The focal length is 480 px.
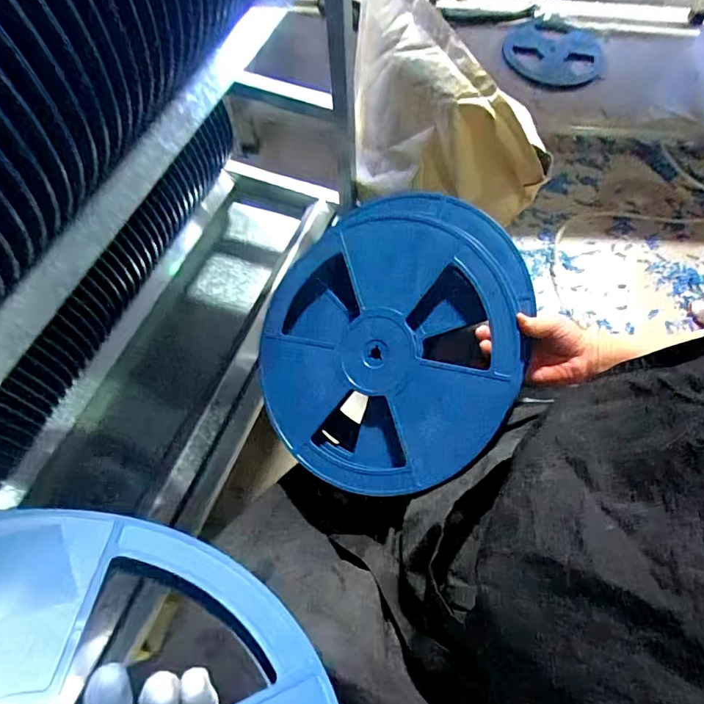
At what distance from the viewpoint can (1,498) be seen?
0.727 metres

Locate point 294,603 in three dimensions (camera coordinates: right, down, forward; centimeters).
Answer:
(-5.6, 25.0, 45.8)

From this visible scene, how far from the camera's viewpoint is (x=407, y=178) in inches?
32.53

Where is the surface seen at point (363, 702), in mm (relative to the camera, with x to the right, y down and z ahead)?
(10, 301, 387)

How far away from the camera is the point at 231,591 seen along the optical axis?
32.0cm

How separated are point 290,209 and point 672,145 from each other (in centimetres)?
98.9

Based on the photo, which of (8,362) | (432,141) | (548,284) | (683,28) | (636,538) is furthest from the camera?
(683,28)

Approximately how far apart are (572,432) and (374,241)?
0.342 meters

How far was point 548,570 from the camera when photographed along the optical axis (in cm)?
24.1

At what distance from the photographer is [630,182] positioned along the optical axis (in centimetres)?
118.3

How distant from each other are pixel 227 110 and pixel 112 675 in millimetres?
881

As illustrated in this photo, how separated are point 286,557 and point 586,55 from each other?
1486 mm

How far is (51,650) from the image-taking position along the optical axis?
0.855 feet

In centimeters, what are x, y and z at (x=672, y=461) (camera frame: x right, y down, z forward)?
(16.4, 5.6, 22.7)

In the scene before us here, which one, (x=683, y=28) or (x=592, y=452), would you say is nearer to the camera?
(x=592, y=452)

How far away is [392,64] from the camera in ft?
2.422

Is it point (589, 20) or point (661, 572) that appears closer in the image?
point (661, 572)

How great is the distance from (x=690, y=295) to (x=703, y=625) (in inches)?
43.87

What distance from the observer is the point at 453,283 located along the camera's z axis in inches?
21.22

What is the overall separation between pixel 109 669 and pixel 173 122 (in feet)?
1.590

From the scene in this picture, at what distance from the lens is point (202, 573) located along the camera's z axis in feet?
1.055

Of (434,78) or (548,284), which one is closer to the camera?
(434,78)

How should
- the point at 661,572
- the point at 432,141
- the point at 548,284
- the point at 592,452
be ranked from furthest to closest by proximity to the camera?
the point at 548,284 → the point at 432,141 → the point at 592,452 → the point at 661,572
